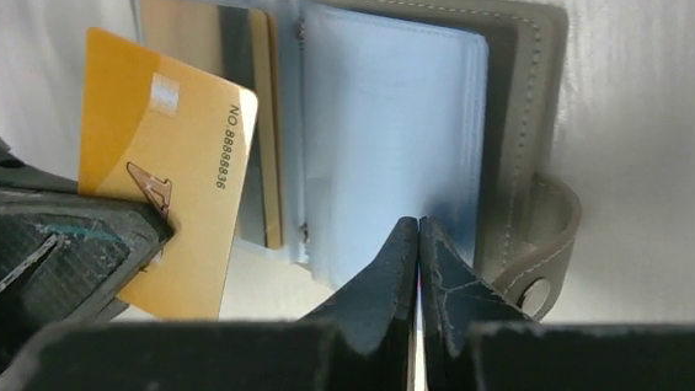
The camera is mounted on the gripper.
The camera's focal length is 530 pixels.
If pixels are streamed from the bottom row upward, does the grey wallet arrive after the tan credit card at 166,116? no
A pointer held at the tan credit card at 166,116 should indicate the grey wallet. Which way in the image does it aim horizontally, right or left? right
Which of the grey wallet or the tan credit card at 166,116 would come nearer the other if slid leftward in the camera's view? the grey wallet
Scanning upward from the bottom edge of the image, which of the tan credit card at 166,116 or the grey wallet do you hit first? the grey wallet
